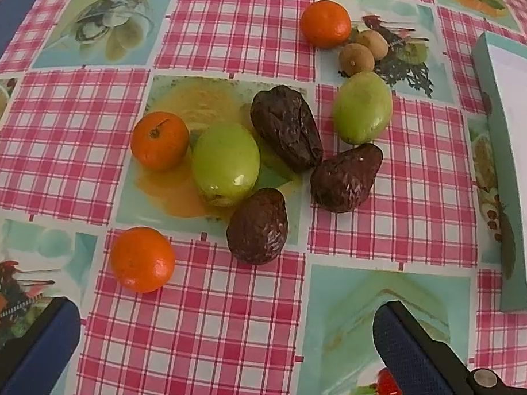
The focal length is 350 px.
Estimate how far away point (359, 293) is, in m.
0.19
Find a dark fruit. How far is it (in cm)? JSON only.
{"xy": [280, 113], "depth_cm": 19.9}
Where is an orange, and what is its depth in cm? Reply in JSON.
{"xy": [142, 258], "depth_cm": 17.8}
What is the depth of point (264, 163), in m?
0.22
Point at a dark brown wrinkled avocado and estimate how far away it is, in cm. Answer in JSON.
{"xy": [343, 180], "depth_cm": 18.8}
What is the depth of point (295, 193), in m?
0.21
